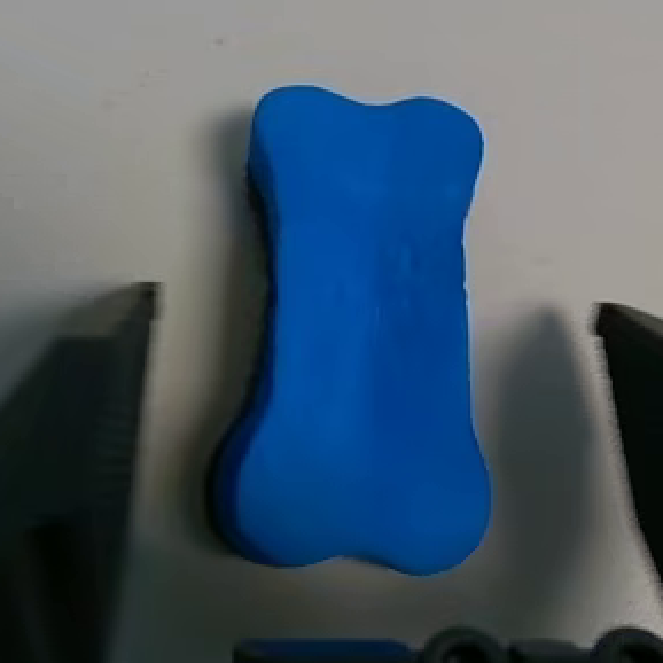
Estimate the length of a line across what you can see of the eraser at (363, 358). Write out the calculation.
Actual size ≈ 6.7 cm
Opposite edges: (345, 558), (388, 104)
Size in pixels = sqrt((388 - 345)^2 + (558 - 104)^2) = 456 px
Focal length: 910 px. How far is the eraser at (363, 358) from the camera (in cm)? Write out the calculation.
Distance = focal length * actual size / size in pixels = 910 * 6.7 / 456 = 13.4 cm
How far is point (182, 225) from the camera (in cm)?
14.3
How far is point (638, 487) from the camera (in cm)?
11.8
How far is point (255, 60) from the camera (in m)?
0.150
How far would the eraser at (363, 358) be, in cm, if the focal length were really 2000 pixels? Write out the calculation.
Distance = focal length * actual size / size in pixels = 2000 * 6.7 / 456 = 29.4 cm
